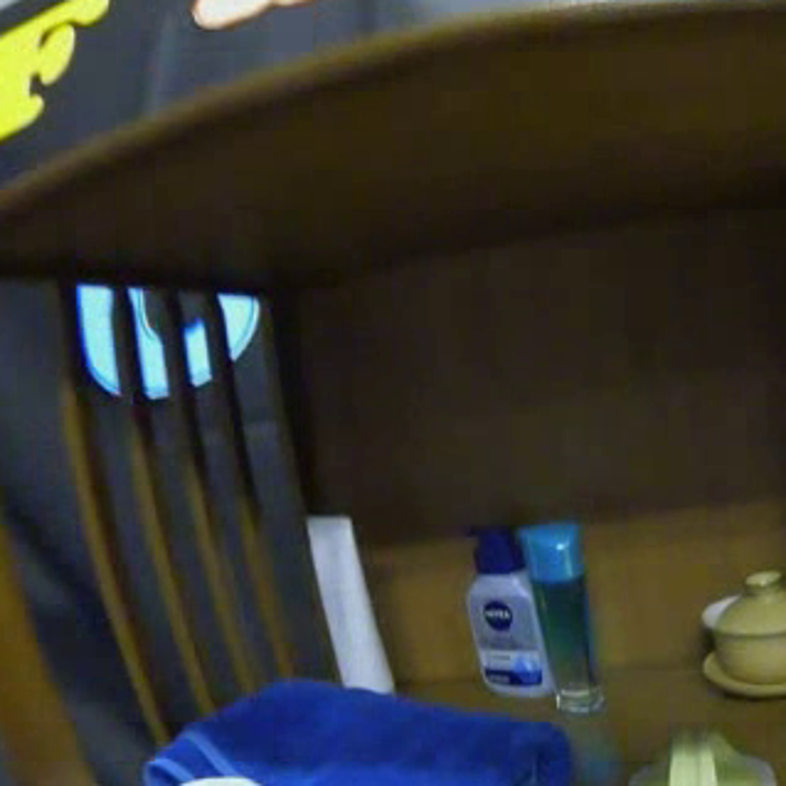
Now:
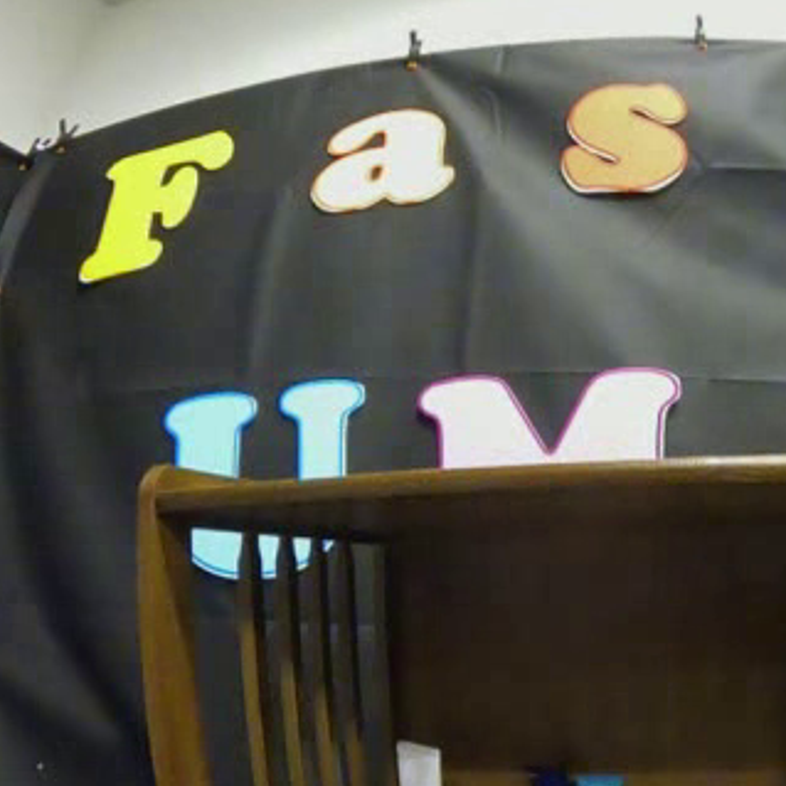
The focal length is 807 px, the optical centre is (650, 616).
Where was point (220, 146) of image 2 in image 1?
[95, 1]
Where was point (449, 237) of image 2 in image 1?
[346, 23]
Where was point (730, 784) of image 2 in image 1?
[719, 524]
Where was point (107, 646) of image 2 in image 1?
[36, 507]
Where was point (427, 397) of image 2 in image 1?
hidden
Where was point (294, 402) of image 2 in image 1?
hidden
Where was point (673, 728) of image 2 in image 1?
[641, 470]
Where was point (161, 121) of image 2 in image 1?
[33, 1]
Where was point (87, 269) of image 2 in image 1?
out of view
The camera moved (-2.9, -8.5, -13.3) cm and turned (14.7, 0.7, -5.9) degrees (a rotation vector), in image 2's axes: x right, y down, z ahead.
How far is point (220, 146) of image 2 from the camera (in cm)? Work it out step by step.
Match in image 1: (95, 1)
Lens distortion: too large to triangulate
Depth ≈ 103.4 cm
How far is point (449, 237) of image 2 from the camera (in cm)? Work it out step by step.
Match in image 1: (346, 23)
Lens distortion: too large to triangulate
Depth ≈ 103.3 cm
